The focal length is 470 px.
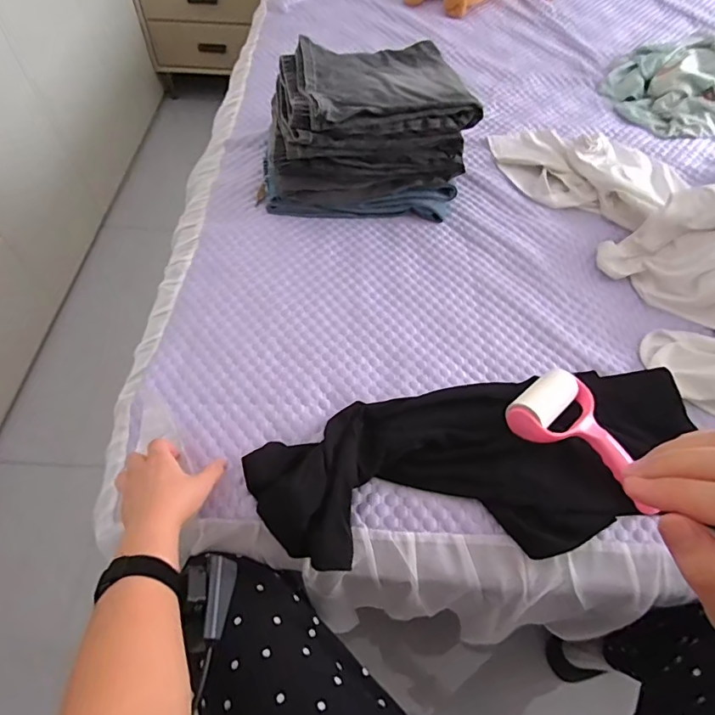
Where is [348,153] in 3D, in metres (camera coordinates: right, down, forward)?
(-0.014, -0.330, 0.766)

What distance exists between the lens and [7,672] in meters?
0.937

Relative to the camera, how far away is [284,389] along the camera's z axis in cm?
63.9

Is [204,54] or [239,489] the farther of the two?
[204,54]

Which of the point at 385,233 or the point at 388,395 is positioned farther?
the point at 385,233

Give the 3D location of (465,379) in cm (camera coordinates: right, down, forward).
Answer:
(15.3, 3.1, 67.2)

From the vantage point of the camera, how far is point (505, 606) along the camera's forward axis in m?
0.579

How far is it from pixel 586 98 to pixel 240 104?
874mm

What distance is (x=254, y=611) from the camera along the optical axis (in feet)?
1.595

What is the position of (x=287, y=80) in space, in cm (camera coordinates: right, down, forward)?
(-11.7, -46.5, 79.6)

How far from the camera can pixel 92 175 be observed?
4.965ft

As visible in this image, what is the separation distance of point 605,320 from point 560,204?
0.288m

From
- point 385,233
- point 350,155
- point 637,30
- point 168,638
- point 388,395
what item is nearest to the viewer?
point 168,638

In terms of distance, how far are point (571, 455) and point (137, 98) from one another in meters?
1.950

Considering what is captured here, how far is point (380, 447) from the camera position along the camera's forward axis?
0.566 metres

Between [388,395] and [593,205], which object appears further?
[593,205]

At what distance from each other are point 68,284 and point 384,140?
3.679 feet

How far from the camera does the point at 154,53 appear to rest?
182.1cm

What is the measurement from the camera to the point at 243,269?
77.5 cm

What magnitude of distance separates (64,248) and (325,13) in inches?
40.83

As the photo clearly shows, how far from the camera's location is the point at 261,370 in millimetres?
657

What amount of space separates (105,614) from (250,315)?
17.71 inches

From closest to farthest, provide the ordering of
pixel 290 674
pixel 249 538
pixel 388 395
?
pixel 290 674 → pixel 249 538 → pixel 388 395
